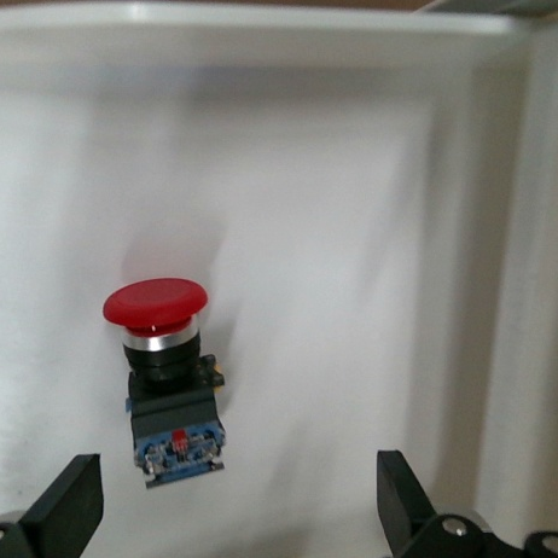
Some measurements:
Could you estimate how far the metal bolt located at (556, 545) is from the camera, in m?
0.095
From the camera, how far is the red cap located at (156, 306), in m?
0.179
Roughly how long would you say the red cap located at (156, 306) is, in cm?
4.1
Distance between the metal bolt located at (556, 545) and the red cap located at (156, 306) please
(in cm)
14.1
